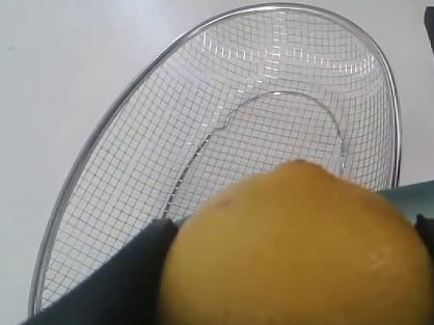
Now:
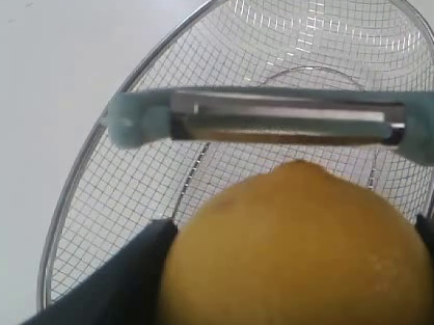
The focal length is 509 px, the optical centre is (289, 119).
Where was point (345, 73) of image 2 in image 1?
[310, 95]
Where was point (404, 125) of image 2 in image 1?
moved
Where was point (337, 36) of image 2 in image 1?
[301, 62]
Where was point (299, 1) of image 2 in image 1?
[263, 32]
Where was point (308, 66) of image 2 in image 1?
[277, 92]
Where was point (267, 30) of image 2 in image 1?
[235, 60]
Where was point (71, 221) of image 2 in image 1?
[56, 254]
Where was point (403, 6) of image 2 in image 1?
[357, 32]
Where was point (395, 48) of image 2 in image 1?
[353, 70]
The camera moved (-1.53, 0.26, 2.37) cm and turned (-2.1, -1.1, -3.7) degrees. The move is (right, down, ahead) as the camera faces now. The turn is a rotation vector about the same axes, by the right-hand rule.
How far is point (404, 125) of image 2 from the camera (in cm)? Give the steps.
Match in image 1: it moved, so can't triangulate
Depth by eye ~ 12.4 cm
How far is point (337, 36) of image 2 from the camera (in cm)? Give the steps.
Match in image 1: (301, 62)
Lens distortion: small
Corrected for the turn = (301, 62) rotated by (2.1, 1.1, 3.7) degrees = (315, 44)
Disparity in x = 315 - 337 = -22 px
Pixels from centre = 315 - 289 = 26 px
Depth = (focal length * move right - pixels from centre * move ahead) / disparity = (509 * (-1.53) - 26 * 2.37) / (-22) = (-778.77 - 61.62) / (-22) = -840.39 / (-22) = 38.2 cm
